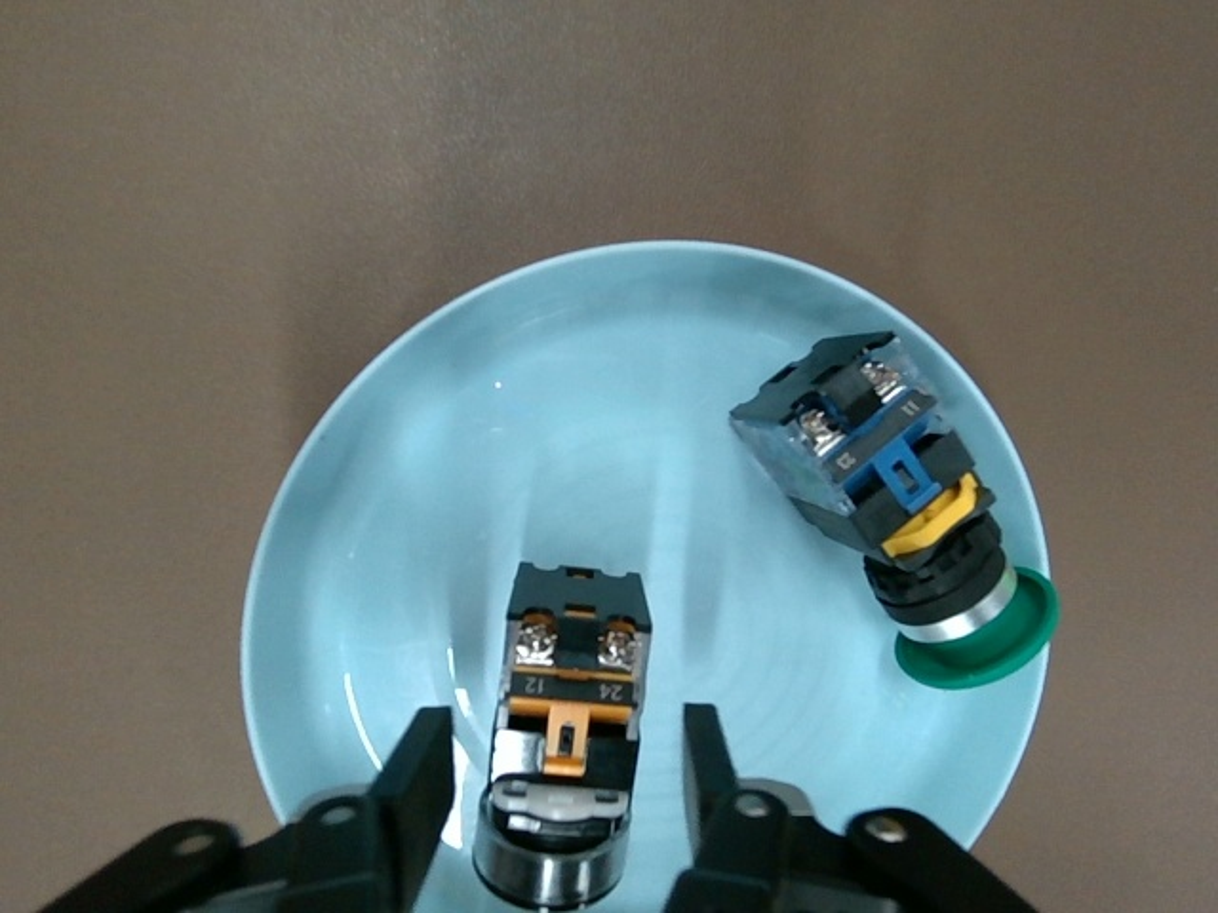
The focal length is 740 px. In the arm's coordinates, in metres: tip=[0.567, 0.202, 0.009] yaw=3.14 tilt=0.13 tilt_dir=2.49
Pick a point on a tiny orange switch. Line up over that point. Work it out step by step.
Tiny orange switch: at (569, 714)
Where the gripper would land: (568, 743)
Gap right in the image ≈ 0.000 m
Gap up in the image ≈ 0.019 m
Image right, in the arm's axes = (cos(yaw), sin(yaw)) = (cos(3.14), sin(3.14)) = (-1.000, 0.002)
Image up, in the arm's axes = (-sin(yaw), cos(yaw)) = (-0.002, -1.000)
Move = gap right × image right + gap up × image up = 0.000 × (-1.000, 0.002) + 0.019 × (-0.002, -1.000) = (0.000, -0.019) m
Goal = tip + move = (0.567, 0.202) + (0.000, -0.019) = (0.567, 0.183) m
Distance to move = √(0.000² + (-0.019)²) = 0.019 m
Lined up before moving (within 0.02 m)? 0.019 < 0.02, so yes
